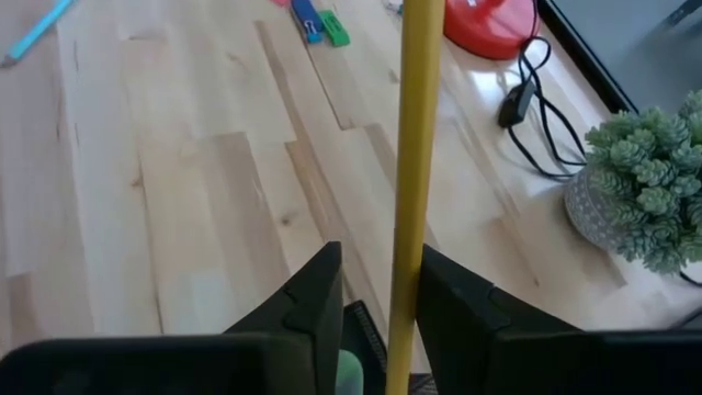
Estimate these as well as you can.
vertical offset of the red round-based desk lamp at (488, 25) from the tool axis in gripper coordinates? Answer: up: 9.5 centimetres
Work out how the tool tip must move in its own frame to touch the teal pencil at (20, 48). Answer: left: 29.2 centimetres, up: 6.5 centimetres, forward: 23.1 centimetres
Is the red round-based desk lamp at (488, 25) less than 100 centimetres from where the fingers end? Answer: yes
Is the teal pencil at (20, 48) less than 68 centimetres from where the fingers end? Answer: yes
